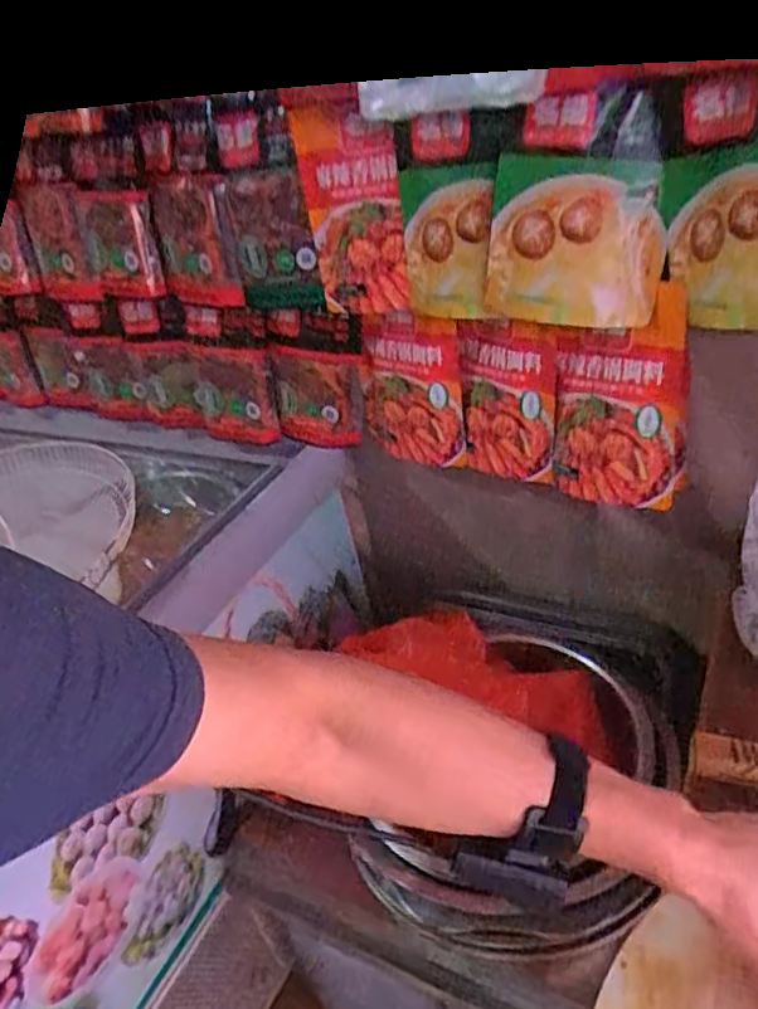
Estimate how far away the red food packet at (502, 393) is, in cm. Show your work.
Opposite edges: (508, 321), (508, 478)
True size ≈ 21.0 cm
Size in pixels = 478 - 321 = 157 px
Focal length ≈ 760 px
Distance = focal length × true size / size in pixels = 760 × 21.0 / 157 = 101.7 cm
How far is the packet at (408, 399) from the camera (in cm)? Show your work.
Opposite edges: (409, 314), (421, 464)
True size ≈ 21.5 cm
Size in pixels = √((421 - 409)² + (464 - 314)²) = 150 px
Distance = focal length × true size / size in pixels = 760 × 21.5 / 150 = 108.9 cm
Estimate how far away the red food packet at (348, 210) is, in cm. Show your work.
Opposite edges: (339, 110), (360, 314)
True size ≈ 26.4 cm
Size in pixels = √((360 - 339)² + (314 - 110)²) = 205 px
Distance = focal length × true size / size in pixels = 760 × 26.4 / 205 = 97.9 cm
